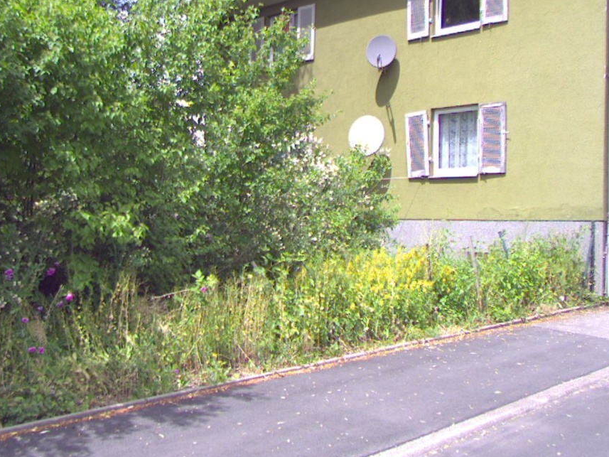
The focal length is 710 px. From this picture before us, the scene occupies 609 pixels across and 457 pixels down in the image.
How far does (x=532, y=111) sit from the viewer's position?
13.9 meters

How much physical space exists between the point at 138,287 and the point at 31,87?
2422 mm

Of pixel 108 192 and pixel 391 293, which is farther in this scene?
pixel 391 293

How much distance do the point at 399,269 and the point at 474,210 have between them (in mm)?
5928

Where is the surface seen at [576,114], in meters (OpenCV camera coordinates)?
(4.57, -1.90, 13.45)

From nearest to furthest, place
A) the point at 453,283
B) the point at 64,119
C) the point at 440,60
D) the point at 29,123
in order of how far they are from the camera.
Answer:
the point at 29,123 < the point at 64,119 < the point at 453,283 < the point at 440,60

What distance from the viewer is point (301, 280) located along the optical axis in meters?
8.02

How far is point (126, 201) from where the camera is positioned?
22.1ft

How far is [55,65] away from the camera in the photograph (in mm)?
5918

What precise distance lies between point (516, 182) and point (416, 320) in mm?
5949

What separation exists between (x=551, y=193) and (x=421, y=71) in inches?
138

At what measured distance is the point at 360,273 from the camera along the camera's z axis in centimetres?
872

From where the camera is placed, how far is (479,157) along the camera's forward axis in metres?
14.8

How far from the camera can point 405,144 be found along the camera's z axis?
15.4 metres

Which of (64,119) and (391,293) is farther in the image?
(391,293)

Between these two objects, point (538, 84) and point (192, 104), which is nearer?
point (192, 104)

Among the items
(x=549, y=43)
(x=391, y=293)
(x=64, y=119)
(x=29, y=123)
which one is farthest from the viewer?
(x=549, y=43)

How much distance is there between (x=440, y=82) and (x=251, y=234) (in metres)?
7.67

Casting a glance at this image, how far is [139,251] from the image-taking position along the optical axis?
6626 mm

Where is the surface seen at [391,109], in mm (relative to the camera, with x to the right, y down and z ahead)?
(1756, -2441, 15625)

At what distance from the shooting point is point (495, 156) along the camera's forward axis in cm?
1425

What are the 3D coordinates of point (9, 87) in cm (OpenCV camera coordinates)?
(-239, -111, 541)

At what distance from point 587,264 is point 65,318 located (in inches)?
376
